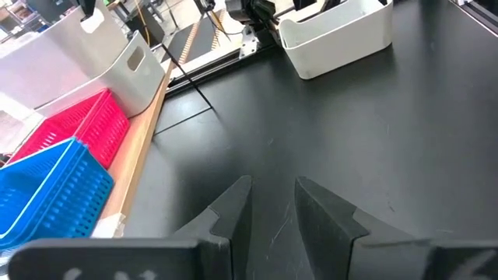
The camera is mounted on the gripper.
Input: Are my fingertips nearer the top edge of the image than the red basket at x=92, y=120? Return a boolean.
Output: False.
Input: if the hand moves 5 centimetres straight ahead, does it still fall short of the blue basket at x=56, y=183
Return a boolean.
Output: True
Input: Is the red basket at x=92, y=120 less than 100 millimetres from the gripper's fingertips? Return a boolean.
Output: False
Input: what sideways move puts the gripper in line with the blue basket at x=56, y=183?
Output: Left: 20.1 centimetres.
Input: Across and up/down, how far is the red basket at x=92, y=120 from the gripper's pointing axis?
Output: Left: 21.8 centimetres, down: 3.0 centimetres.
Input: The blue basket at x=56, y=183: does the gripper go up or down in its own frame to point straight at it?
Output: Down.
